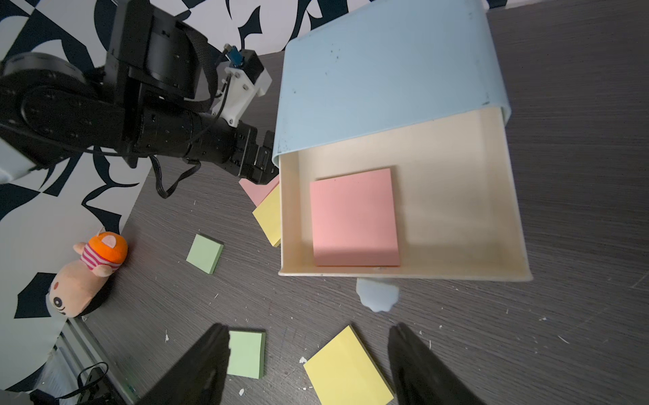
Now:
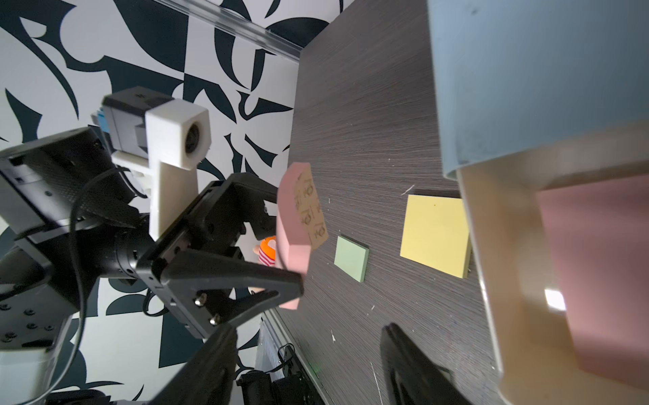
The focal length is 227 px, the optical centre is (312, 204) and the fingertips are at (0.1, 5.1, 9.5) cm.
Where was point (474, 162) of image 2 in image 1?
[283, 153]
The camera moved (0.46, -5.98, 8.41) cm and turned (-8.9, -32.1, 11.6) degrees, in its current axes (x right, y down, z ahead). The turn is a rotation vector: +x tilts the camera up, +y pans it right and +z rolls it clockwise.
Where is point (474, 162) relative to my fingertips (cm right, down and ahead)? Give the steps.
Match in image 1: (283, 153)
Lens distortion: small
Without the rotation = (283, 153) rotated by (8.9, 32.1, -11.6) degrees = (402, 102)
Parallax in x = 402 - 474 = -72 px
Pixels from centre = 402 - 312 = 90 px
Depth = (focal length * move right - pixels from centre * move ahead) / parallax = (227 * 0.46 - 90 * 8.41) / (-72) = (104.42 - 756.9) / (-72) = -652.48 / (-72) = 9.1 cm
Right of the camera = (x - centre x) * depth / focal length = (474 - 312) * 9.1 / 227 = 6.5 cm
Down from the camera = (y - centre y) * depth / focal length = (162 - 204) * 9.1 / 227 = -1.7 cm
Offset = (right, down, depth) - fingertips = (6.5, -1.7, 9.1) - (0.1, 5.1, 9.5) = (6.4, -6.8, -0.4) cm
Is that point where the fingertips would close? no
